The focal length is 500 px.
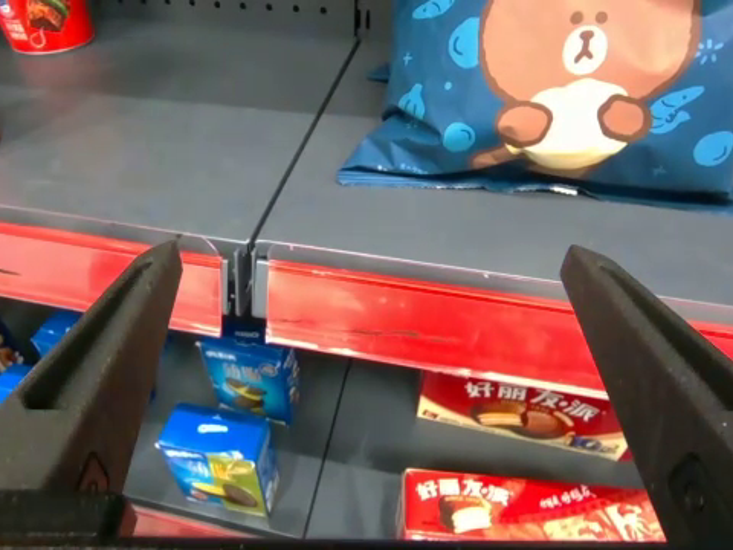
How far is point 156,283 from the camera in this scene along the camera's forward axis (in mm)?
103

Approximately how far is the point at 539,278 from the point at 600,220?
0.061 meters

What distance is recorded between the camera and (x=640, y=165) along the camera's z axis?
0.878 feet

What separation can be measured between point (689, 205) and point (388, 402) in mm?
437

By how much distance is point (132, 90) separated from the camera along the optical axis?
35.6cm

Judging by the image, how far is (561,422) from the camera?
576mm

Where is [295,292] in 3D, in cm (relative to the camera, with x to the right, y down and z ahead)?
(-3.5, 0.9, 24.1)

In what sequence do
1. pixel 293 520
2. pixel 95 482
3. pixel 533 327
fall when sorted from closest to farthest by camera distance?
pixel 95 482 < pixel 533 327 < pixel 293 520

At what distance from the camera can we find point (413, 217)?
25.8cm

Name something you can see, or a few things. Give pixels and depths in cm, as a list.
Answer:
- red shelf edge strip (466, 312): 23.3 cm

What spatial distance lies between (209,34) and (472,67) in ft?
0.986

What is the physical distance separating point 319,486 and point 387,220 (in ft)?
1.361

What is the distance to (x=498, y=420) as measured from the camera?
1.971ft

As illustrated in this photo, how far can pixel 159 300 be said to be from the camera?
0.104 meters

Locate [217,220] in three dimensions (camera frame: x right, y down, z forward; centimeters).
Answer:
(-7.6, -2.7, 25.1)

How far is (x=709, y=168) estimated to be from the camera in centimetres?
26.2

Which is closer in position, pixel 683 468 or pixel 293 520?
pixel 683 468
